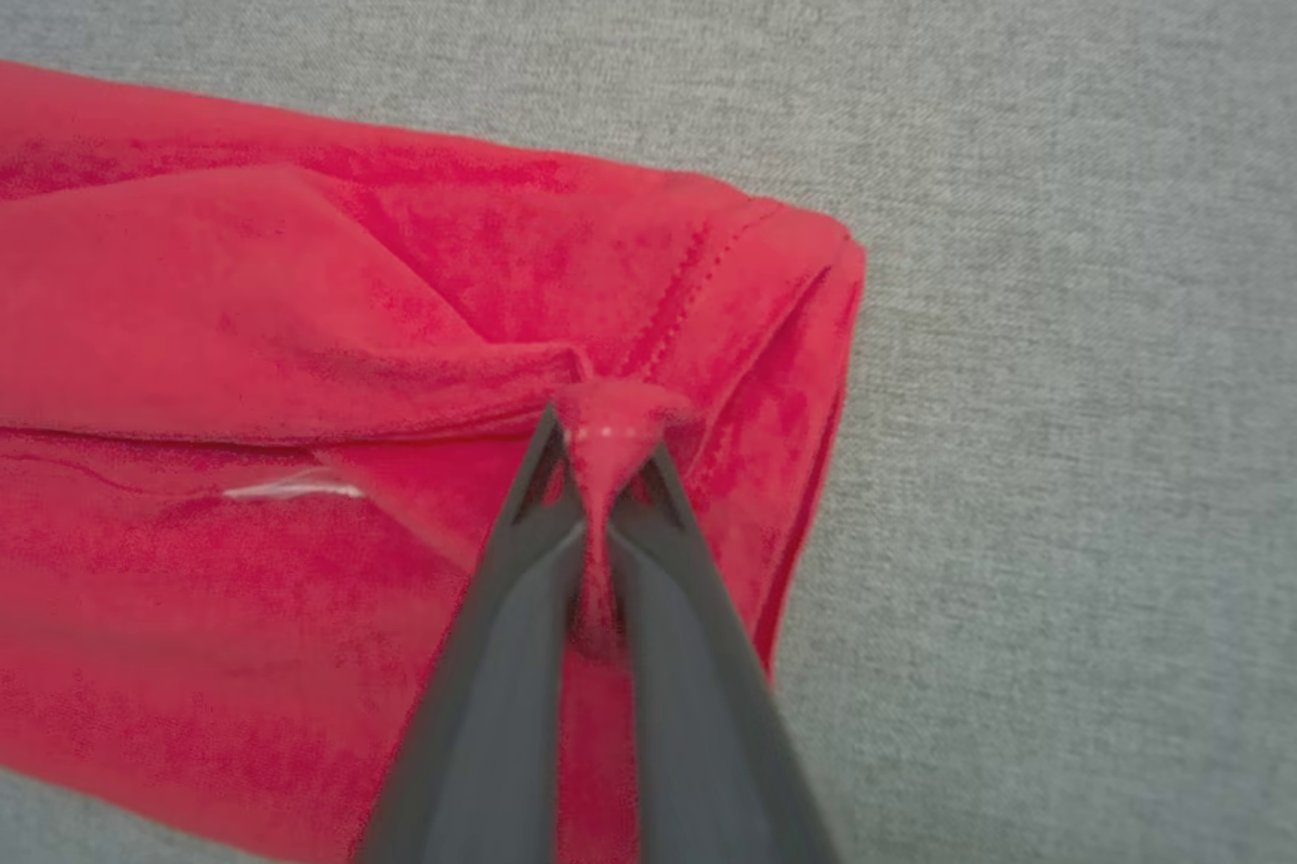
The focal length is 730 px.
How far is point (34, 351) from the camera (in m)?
0.14
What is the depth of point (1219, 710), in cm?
11.2
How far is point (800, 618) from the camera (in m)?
0.12
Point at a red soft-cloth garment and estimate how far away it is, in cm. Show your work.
Pixel: (104, 352)
Endpoints: (131, 808), (247, 105)
Span in pixels = √((247 − 131)² + (808 − 105)²) = 713 px
True span ≈ 14.1 cm
Distance from the camera = focal length × true span ÷ span in pixels = 730 × 14.1 ÷ 713 = 14.4 cm
